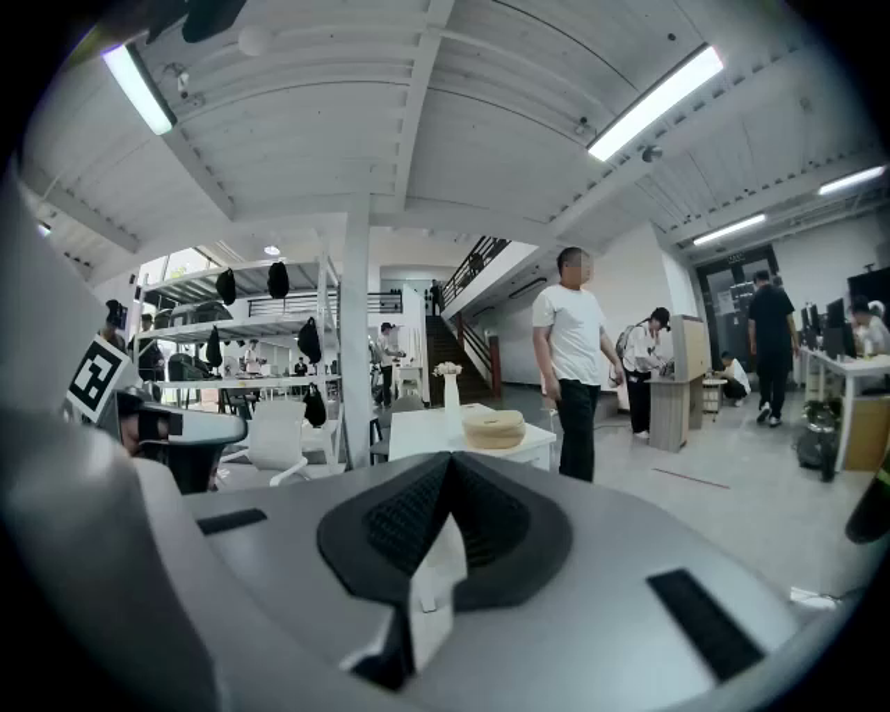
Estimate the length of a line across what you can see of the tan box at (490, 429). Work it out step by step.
True size: about 20.7 cm
Opposite edges: (463, 429), (524, 429)
Size in the image = 524 - 463 = 61 px
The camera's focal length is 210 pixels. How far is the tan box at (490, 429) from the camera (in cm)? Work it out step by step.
Distance = focal length * true size / size in the image = 210 * 20.7 / 61 = 71.3 cm
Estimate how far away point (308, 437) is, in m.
1.16
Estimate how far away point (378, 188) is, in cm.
175.6
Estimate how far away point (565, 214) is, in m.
2.12
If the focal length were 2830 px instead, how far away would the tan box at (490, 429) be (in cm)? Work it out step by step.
Distance = focal length * true size / size in the image = 2830 * 20.7 / 61 = 960.3 cm
